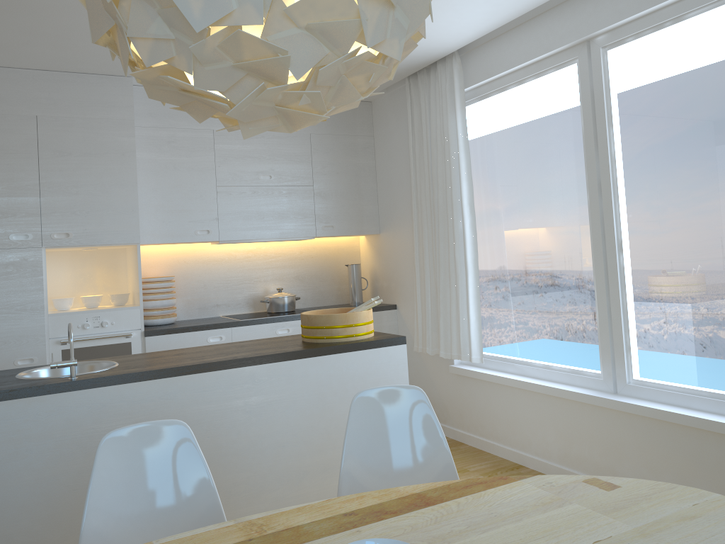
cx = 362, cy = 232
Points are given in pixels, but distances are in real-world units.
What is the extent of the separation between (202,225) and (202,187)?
29 centimetres

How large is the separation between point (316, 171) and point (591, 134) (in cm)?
238

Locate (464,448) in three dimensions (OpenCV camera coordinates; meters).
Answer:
(0.70, 1.49, 4.31)

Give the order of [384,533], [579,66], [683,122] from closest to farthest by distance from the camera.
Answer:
[384,533] → [683,122] → [579,66]

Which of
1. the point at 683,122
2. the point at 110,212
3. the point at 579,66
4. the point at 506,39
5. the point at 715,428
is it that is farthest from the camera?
the point at 110,212

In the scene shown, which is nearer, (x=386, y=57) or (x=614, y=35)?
(x=386, y=57)

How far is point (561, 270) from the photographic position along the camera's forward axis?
370 centimetres

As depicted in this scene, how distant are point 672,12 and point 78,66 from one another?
3478mm

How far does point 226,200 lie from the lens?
4797mm

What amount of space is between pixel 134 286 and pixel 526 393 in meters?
2.79

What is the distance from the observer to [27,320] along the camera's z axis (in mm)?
3943

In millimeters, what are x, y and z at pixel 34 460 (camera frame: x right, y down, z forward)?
(-1228, 852, 2345)

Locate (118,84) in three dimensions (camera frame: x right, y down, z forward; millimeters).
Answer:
(-1669, -1011, 4288)

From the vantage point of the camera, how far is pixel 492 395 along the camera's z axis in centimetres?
416

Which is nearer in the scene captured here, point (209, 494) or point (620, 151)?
point (209, 494)

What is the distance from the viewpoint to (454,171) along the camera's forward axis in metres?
4.32

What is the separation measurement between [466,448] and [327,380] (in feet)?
6.00

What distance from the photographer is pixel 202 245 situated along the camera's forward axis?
200 inches

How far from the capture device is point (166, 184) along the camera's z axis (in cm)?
459

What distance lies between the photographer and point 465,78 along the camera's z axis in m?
4.29

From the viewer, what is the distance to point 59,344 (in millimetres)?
4033

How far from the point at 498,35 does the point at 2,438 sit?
134 inches

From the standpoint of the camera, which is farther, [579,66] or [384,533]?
[579,66]
